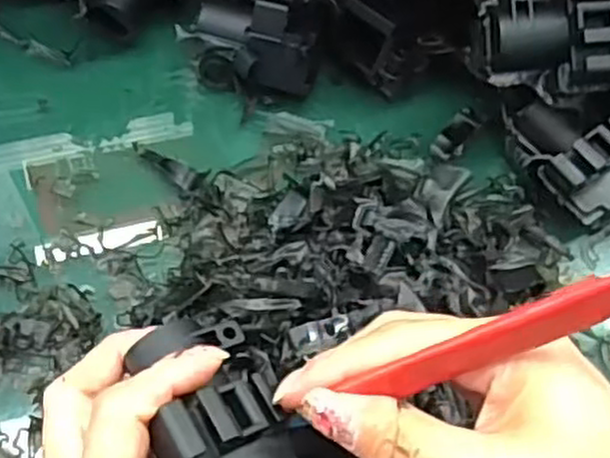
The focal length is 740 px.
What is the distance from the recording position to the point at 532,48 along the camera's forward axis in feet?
1.19

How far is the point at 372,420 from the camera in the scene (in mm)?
218

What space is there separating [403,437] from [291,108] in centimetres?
26.2

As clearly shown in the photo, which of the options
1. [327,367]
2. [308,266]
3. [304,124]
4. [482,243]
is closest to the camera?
[327,367]

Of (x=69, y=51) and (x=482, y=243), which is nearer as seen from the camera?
(x=482, y=243)

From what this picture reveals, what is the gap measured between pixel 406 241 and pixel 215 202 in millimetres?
106

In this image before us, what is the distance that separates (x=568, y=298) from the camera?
0.20 m

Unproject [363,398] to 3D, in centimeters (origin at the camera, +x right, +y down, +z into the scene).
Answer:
(1.7, 4.9, 22.0)

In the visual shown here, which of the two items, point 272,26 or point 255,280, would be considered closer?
point 255,280

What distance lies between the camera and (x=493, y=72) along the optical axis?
372mm

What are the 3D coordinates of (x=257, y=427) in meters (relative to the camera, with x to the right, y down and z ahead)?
(-0.015, 0.062, 0.232)

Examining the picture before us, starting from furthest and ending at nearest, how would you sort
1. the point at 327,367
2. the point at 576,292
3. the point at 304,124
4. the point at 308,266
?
the point at 304,124 → the point at 308,266 → the point at 327,367 → the point at 576,292

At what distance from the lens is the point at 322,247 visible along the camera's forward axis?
35.8 centimetres

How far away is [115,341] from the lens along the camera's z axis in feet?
0.86

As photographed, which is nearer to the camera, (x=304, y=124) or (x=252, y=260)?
(x=252, y=260)

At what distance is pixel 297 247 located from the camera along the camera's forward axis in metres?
0.36

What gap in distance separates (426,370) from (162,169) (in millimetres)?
226

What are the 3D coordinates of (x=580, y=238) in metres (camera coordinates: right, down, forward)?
(0.145, 0.005, 0.410)

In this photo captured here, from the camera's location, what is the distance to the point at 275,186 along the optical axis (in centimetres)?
40.0

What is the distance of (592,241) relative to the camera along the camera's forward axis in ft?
1.35

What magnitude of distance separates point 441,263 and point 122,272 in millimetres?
158

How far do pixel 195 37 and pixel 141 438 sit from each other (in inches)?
10.06

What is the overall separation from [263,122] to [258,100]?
14 mm
